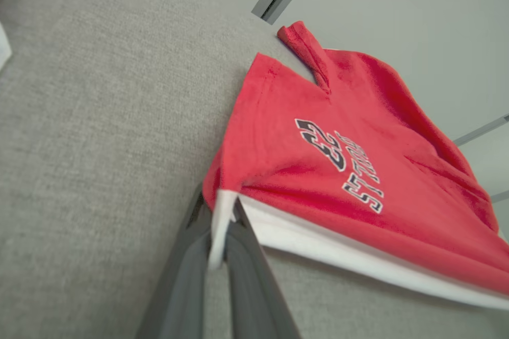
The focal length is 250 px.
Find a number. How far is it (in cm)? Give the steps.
Location: (340, 165)
Opposite edges: (298, 119), (346, 162)
Size in the image = sqrt((346 - 298)^2 + (162 - 119)^2) = 64 px
True size: about 4.5 cm
Depth = focal length * true size / size in the image = 250 * 4.5 / 64 = 17.6 cm
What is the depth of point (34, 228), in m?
0.079
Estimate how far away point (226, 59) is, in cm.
18.1
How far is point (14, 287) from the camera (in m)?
0.070
